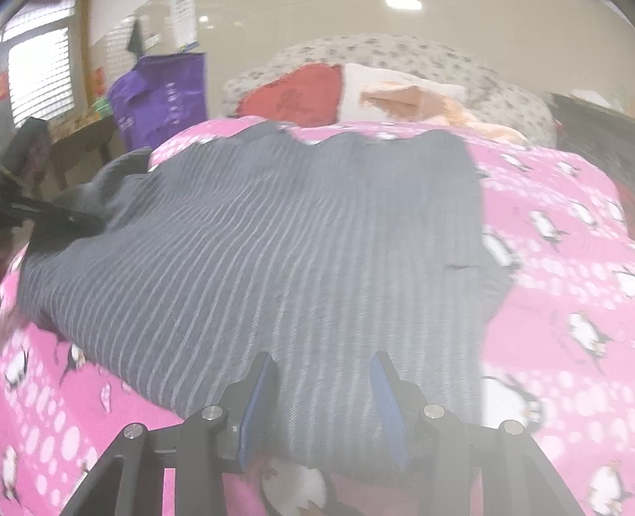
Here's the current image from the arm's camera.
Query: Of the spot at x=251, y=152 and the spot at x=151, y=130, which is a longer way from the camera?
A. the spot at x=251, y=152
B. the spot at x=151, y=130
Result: B
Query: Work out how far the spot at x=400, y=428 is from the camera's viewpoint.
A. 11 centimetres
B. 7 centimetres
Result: B
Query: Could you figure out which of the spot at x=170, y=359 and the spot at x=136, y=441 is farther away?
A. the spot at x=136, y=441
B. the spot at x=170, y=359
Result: B
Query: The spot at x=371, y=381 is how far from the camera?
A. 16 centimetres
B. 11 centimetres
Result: B
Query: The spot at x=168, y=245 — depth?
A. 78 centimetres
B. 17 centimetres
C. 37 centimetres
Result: B
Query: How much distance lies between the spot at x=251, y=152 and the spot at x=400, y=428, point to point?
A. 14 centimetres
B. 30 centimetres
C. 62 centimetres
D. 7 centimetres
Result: B
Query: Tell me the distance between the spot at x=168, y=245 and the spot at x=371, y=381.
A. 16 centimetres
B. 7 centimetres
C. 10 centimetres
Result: A
